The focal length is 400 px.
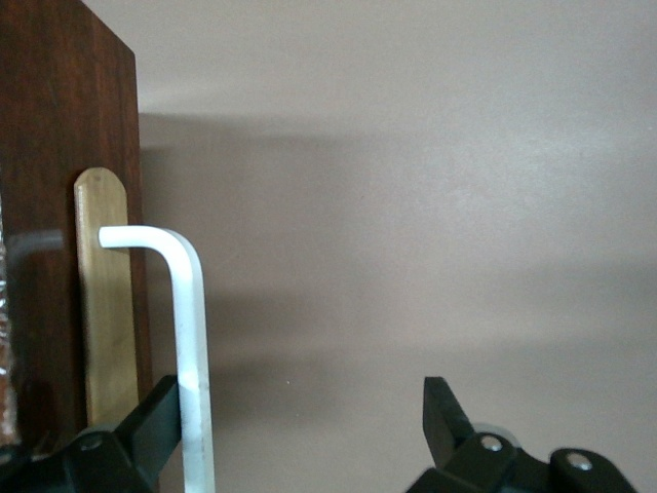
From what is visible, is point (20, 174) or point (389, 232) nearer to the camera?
point (20, 174)

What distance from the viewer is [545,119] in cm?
27.5

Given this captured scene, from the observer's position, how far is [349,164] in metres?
0.283

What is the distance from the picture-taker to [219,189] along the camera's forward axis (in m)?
0.288

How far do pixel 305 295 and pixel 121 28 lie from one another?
0.237 meters

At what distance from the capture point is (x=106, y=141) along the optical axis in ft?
0.540

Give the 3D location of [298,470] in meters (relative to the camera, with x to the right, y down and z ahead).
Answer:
(-0.025, 0.161, 0.289)

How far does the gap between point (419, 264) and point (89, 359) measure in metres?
0.207

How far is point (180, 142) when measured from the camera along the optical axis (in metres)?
0.288

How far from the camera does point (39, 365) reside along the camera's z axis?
0.403 feet

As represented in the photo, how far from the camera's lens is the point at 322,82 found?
28.2 centimetres

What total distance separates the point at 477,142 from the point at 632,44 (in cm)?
12.3

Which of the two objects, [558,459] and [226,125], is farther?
[226,125]

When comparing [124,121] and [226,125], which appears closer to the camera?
[124,121]

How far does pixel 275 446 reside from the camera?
11.41 inches

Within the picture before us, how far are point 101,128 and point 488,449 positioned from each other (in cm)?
18.0

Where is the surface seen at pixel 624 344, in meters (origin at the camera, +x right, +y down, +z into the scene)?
(0.205, 0.066, 0.276)

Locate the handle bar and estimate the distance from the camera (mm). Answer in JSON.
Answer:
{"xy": [192, 339], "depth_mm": 138}
